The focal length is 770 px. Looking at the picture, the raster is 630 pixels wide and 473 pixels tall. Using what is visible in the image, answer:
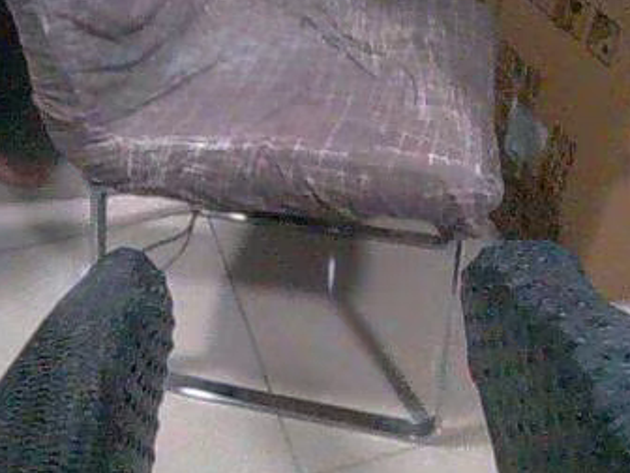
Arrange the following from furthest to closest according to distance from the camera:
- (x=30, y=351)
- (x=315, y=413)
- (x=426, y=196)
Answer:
(x=315, y=413)
(x=426, y=196)
(x=30, y=351)

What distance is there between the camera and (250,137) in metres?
0.771

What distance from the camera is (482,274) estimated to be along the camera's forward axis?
9.8cm

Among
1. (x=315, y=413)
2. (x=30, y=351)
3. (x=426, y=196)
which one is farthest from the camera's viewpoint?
(x=315, y=413)

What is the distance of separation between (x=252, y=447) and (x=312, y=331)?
205 mm

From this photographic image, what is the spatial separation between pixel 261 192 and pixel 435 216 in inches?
6.75

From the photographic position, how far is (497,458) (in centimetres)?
9.8

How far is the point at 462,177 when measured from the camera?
733 mm

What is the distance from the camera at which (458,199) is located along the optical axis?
2.403ft

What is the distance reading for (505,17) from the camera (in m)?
1.110

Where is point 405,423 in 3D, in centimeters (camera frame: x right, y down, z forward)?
(11.4, 23.7, 99.6)

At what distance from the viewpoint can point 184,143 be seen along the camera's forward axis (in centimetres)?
77.2

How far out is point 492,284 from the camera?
0.094 metres

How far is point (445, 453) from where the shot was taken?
3.211 feet

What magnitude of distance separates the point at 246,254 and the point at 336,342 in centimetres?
22.7

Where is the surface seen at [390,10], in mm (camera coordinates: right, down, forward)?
(91, -277, 947)

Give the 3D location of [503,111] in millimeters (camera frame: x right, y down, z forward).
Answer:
(278, -186, 1168)

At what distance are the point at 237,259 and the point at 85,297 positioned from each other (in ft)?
3.756

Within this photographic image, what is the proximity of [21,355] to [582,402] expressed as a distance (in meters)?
0.053

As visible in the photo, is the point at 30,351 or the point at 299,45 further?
the point at 299,45

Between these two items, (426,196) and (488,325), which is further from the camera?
(426,196)

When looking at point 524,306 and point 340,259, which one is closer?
point 524,306

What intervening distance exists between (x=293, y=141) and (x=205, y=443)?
0.442 metres
